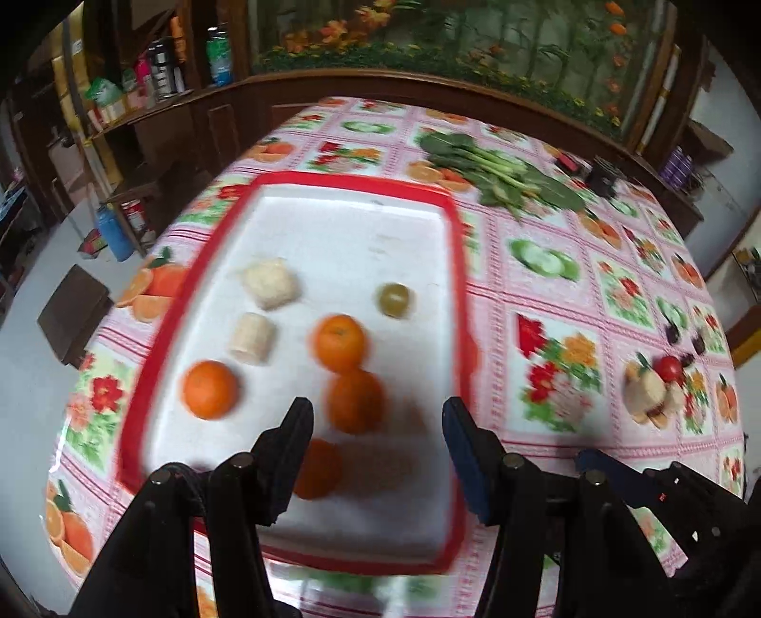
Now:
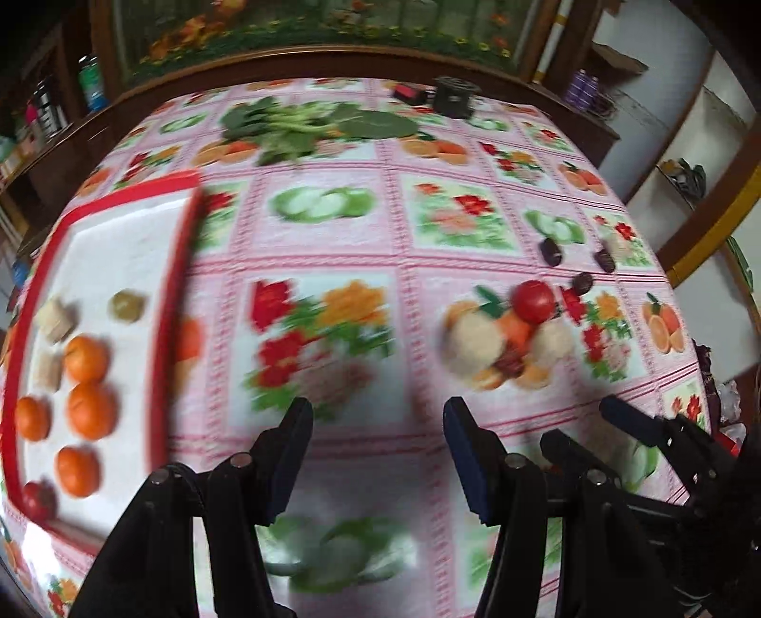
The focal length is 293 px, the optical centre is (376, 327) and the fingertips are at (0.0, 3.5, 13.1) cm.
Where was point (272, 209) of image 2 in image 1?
[512, 254]
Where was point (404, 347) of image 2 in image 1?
[606, 387]
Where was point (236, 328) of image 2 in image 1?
[508, 350]
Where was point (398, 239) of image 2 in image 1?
[598, 306]
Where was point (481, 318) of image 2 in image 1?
[655, 375]
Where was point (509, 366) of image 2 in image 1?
[655, 410]
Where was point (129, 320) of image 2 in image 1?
[391, 314]
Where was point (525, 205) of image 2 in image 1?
[656, 292]
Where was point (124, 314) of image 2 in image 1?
[389, 307]
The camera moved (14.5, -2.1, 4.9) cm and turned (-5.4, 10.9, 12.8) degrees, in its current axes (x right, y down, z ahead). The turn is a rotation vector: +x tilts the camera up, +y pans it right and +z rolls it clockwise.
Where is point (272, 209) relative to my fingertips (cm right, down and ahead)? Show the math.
Same point in image 1: (512, 254)
Lens distortion: too large to triangulate
Depth ≈ 21.5 cm
Right of the camera ≈ -8.5 cm
Down from the camera ≈ -9.6 cm
From the fingertips = (right, down, depth) - fingertips = (-8.5, -9.6, 21.5) - (0.0, 3.5, 13.1) = (-8.5, -13.1, 8.4) cm
Between the fingers? no
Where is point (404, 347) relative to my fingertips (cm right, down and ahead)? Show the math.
Same point in image 1: (606, 387)
Lens distortion: too large to triangulate
Depth ≈ 17.5 cm
Right of the camera = (x - centre x) × depth / focal length = (404 - 376) × 17.5 / 293 = 1.7 cm
Down from the camera = (y - centre y) × depth / focal length = (347 - 327) × 17.5 / 293 = 1.2 cm
From the fingertips = (right, down, depth) - fingertips = (1.7, 1.2, 17.5) - (0.0, 3.5, 13.1) = (1.7, -2.3, 4.4) cm
Between the fingers? no
